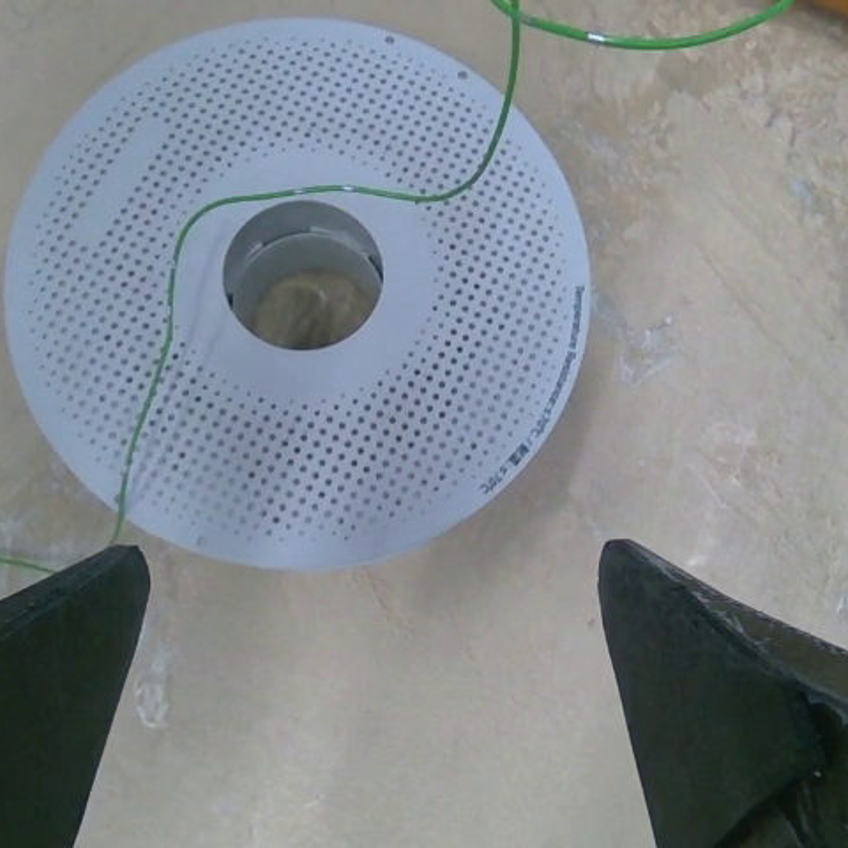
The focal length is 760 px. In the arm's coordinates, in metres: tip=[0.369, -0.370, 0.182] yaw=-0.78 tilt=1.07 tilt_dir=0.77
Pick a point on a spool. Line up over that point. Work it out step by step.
Spool: at (336, 437)
Where the gripper would land: (376, 589)
Error right in the picture ~ -0.013 m
Error up in the picture ~ 0.047 m
Picture right, in the arm's axes = (cos(yaw), sin(yaw)) = (cos(-0.78), sin(-0.78)) = (0.711, -0.703)
Picture up, in the arm's axes = (-sin(yaw), cos(yaw)) = (0.703, 0.711)
Move = error right * picture right + error up * picture up = -0.013 * (0.711, -0.703) + 0.047 * (0.703, 0.711) = (0.024, 0.043) m
Target = tip + move = (0.369, -0.370) + (0.024, 0.043) = (0.393, -0.327) m
Length of the move = sqrt(0.024**2 + 0.043**2) = 0.049 m
Lined up before moving (within 0.02 m)? 0.049 >= 0.02, so no
